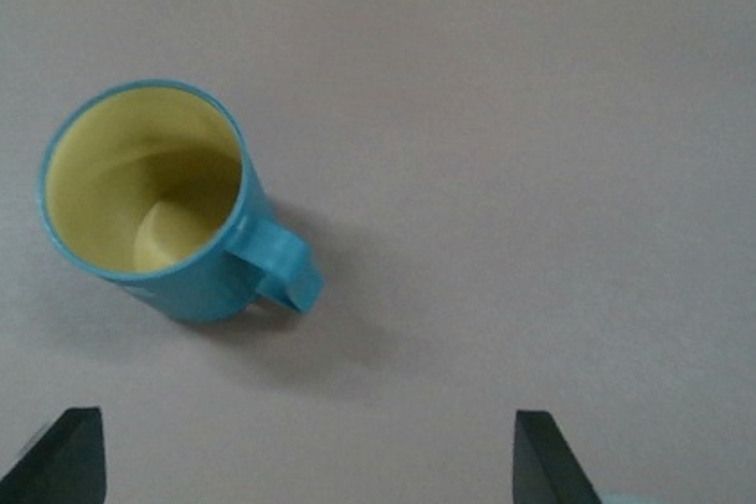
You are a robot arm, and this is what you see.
Camera frame vertical offset sign from the gripper's centerline for the cup:
up
end effector lateral offset to the teal handle (centimeters; positive means right):
-2.3
sideways offset of the cup from fingertips (centimeters; positive means right):
-8.8
the teal handle depth (centimeters):
26.5
remaining stroke from fingertips to the cup (centimeters):
18.4
